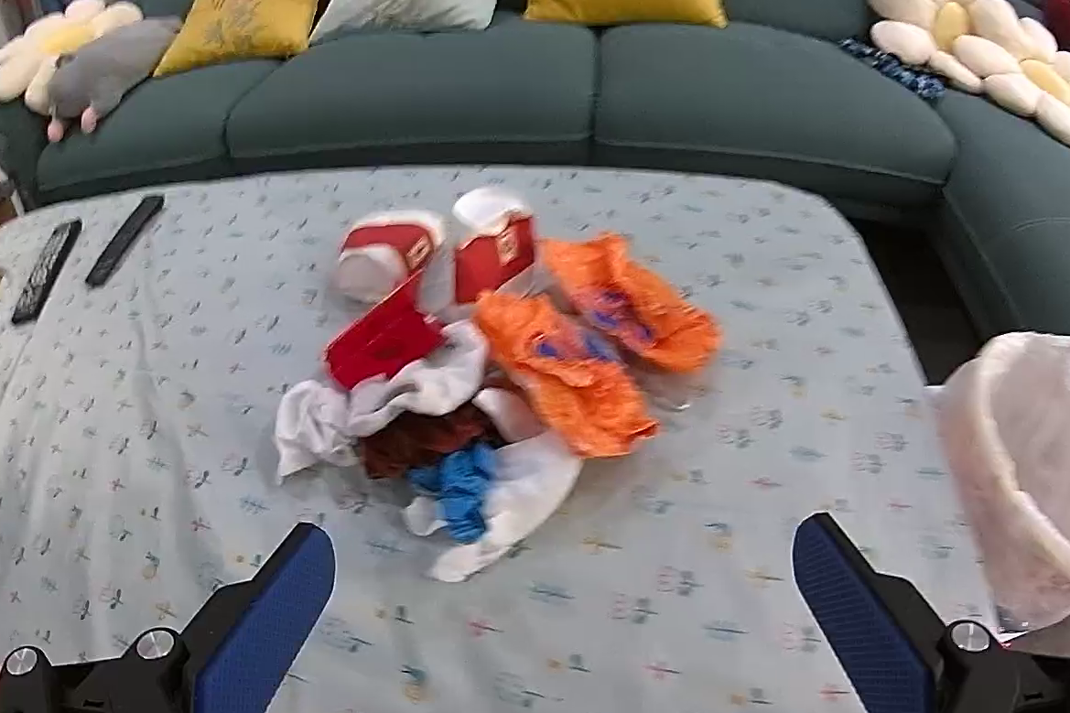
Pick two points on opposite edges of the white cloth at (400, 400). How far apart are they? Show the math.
Physical size: about 9.7 cm
Endpoints: (350, 434), (487, 344)
Size in pixels = sqrt((487 - 350)^2 + (434 - 344)^2) = 164 px
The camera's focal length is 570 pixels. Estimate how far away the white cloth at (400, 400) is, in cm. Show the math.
Depth = focal length * physical size / size in pixels = 570 * 9.7 / 164 = 33.7 cm
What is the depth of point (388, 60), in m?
0.93
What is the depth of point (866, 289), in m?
0.45
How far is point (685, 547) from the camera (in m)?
0.30
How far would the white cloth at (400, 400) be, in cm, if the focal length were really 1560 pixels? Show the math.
Depth = focal length * physical size / size in pixels = 1560 * 9.7 / 164 = 92.3 cm
